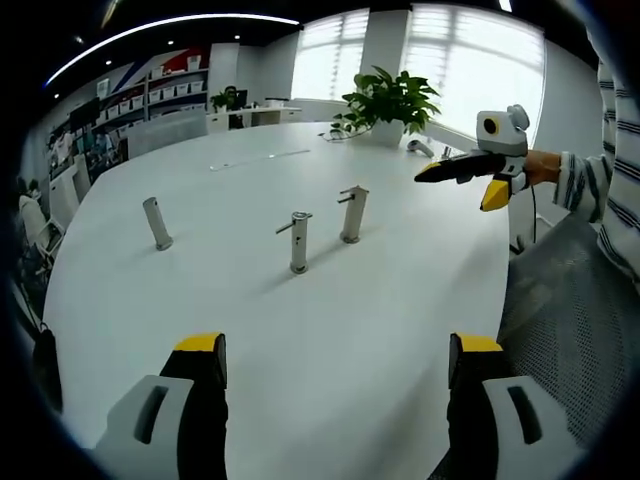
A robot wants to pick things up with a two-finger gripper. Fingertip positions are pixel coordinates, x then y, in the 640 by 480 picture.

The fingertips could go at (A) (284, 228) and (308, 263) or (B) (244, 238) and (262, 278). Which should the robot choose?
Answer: A

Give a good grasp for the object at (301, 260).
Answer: [[286, 238], [314, 246]]

